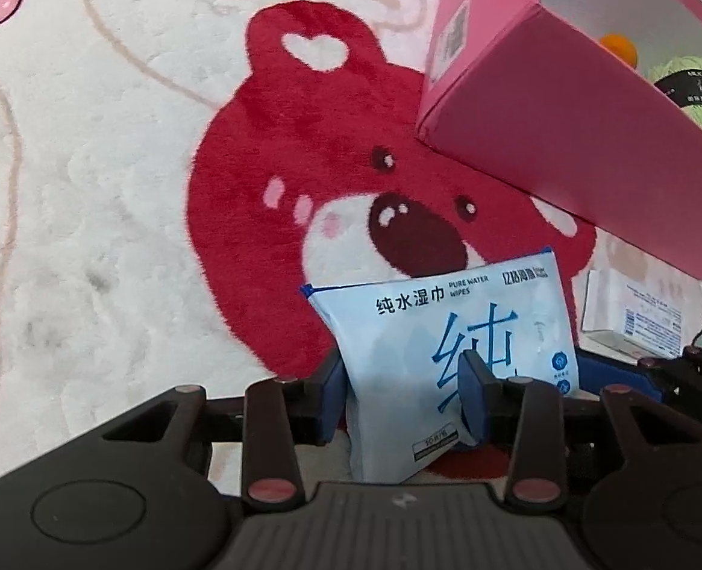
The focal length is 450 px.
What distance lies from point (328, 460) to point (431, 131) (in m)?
0.16

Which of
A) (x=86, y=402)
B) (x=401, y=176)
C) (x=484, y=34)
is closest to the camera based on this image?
(x=86, y=402)

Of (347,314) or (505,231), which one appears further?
(505,231)

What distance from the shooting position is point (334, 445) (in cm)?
16.4

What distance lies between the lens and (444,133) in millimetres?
213

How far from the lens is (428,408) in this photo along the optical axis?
0.15m

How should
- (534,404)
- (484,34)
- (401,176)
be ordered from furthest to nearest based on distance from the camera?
(401,176) → (484,34) → (534,404)

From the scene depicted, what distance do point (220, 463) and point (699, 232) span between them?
0.985 ft

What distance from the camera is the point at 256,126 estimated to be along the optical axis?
0.655ft

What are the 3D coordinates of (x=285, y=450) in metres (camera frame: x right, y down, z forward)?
(-0.012, 0.030, 0.077)

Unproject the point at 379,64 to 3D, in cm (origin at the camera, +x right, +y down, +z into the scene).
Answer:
(1.4, -12.4, 23.3)

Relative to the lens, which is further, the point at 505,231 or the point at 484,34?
the point at 505,231

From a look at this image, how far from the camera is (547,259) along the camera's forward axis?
0.568ft

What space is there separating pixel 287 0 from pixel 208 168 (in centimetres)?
12.5

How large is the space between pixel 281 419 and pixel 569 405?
0.206 ft

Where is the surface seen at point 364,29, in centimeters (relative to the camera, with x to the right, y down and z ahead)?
(0.5, -15.1, 23.6)

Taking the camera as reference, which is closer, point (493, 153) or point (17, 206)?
point (17, 206)

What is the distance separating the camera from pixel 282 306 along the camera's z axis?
0.18 metres

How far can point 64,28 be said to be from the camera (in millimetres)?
178

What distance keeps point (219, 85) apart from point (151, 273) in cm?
9.9

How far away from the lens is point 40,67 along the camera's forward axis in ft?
0.56

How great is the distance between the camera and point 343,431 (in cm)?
16.8

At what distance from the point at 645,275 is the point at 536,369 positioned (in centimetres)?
17.4
